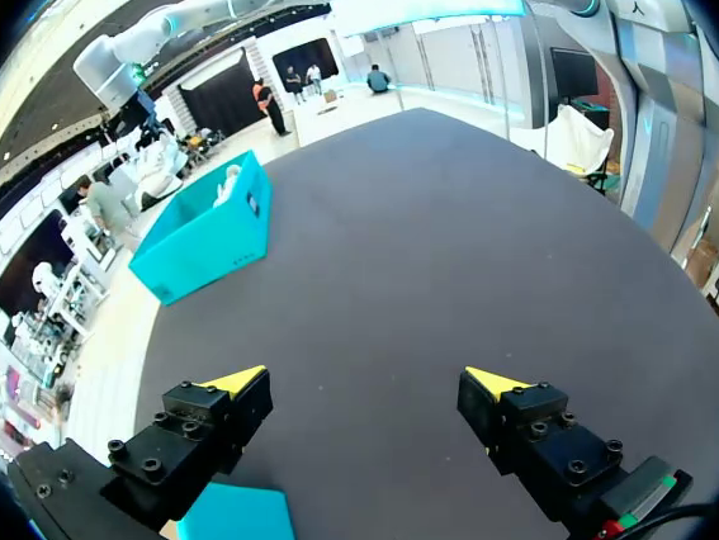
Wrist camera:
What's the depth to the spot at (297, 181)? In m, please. Estimated at 0.72 meters.
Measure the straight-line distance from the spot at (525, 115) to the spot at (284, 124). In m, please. It's about 5.38 meters.
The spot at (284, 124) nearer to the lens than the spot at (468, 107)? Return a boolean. false
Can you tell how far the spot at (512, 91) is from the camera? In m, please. Roughly 2.42 meters from the viewpoint.
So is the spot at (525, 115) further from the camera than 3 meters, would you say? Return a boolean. false
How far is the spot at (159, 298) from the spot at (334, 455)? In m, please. The distance is about 0.52 meters.
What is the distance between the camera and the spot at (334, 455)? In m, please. Roughly 0.22 meters from the viewpoint.
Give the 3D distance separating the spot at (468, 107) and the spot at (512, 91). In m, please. Just about 0.87 meters.
